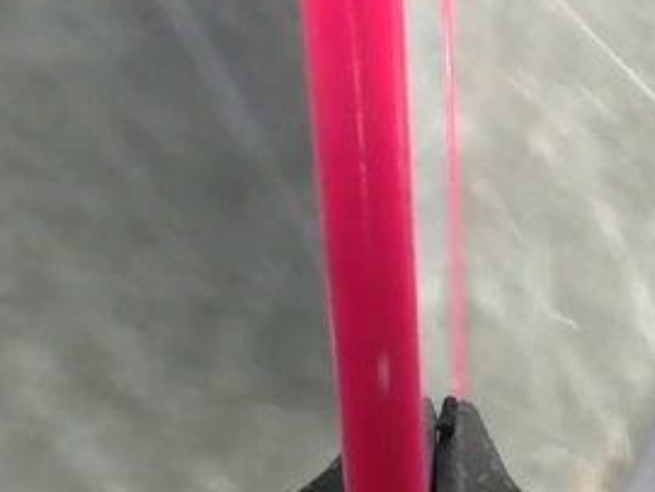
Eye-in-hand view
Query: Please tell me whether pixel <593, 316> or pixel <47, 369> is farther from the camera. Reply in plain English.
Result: My answer is pixel <593, 316>.
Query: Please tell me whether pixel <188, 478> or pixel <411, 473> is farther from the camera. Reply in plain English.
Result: My answer is pixel <188, 478>.
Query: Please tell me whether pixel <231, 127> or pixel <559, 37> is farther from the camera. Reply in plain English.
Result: My answer is pixel <559, 37>.
